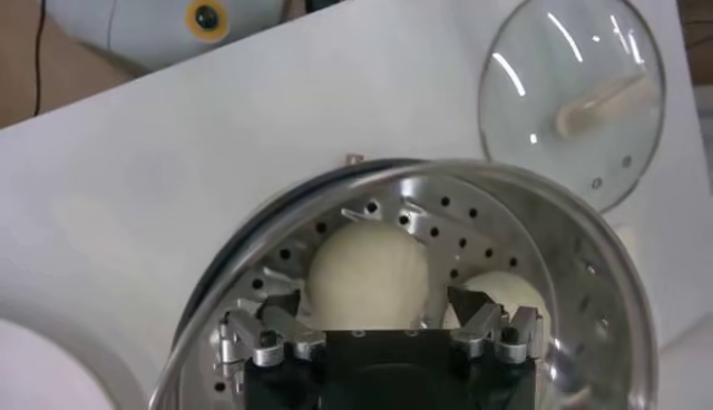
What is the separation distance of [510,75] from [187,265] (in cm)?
41.0

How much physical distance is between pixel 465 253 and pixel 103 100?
0.331 meters

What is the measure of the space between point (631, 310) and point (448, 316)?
11.3 centimetres

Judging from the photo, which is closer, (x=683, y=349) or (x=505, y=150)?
(x=505, y=150)

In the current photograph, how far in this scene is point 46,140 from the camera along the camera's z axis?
1.016 ft

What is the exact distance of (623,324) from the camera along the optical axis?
23.3cm

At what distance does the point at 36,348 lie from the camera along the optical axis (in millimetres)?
307

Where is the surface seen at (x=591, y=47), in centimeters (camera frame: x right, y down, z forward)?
(29.0, -20.6, 45.4)

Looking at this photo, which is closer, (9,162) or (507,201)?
(507,201)

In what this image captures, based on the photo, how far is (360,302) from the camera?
0.227 m

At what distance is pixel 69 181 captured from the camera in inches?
12.49

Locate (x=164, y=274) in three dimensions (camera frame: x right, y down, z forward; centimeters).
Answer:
(-18.5, 6.0, 34.7)

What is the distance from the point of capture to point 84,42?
2.584 ft

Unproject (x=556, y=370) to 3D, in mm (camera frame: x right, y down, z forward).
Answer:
(157, 126, 290)

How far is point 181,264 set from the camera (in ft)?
1.148

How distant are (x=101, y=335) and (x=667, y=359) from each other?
0.733 metres

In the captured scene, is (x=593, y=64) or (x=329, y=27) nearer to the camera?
(x=329, y=27)

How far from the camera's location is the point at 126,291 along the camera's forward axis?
13.35 inches

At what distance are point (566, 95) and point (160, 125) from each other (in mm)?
459

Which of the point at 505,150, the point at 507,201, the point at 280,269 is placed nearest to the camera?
the point at 280,269

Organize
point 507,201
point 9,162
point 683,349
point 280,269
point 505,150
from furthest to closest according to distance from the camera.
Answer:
point 683,349
point 505,150
point 9,162
point 507,201
point 280,269

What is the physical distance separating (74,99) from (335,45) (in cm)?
93.0

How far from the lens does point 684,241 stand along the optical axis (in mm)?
537
